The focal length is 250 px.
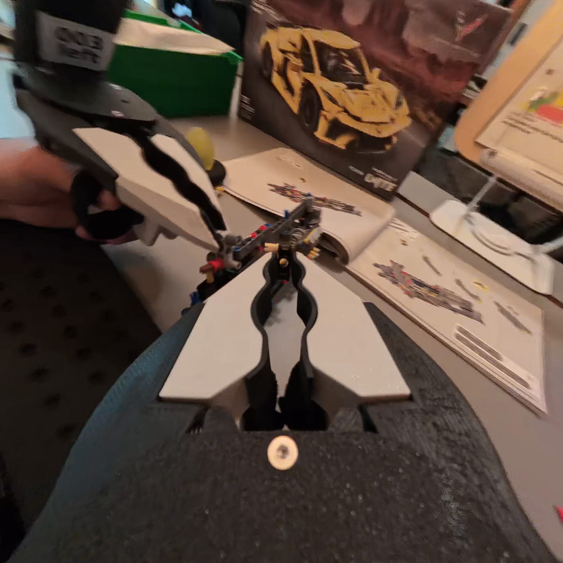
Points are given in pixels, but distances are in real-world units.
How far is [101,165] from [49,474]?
0.547 ft

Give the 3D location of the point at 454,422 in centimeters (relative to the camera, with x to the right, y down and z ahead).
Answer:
(4.0, 3.3, 5.7)

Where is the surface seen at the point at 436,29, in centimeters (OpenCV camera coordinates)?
(21.0, -33.8, 32.9)

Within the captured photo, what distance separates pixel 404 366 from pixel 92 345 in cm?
20.3

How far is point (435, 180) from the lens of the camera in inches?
93.79

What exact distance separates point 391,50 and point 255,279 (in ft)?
1.51

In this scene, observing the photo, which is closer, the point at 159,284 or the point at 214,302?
the point at 214,302

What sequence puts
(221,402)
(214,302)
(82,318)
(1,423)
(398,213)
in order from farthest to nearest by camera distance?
(398,213), (82,318), (1,423), (214,302), (221,402)

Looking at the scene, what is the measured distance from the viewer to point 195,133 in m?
0.33

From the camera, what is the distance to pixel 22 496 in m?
0.13

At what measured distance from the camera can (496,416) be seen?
242 millimetres

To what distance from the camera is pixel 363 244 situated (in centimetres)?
34.1

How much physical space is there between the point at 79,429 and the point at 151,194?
0.14 metres

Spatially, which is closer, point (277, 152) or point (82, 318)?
point (82, 318)

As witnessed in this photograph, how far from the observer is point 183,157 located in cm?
17.8

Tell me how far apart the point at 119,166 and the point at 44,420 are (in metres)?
0.15

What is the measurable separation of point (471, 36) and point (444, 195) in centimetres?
30.9

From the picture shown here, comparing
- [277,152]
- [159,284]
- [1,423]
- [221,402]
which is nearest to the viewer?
[221,402]

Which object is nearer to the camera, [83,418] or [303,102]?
[83,418]

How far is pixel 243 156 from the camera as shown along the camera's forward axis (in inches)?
17.81

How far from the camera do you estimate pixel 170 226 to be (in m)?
0.15

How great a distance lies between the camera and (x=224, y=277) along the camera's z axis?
16.9 cm

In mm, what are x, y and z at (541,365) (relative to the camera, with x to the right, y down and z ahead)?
(318, 103, 296)
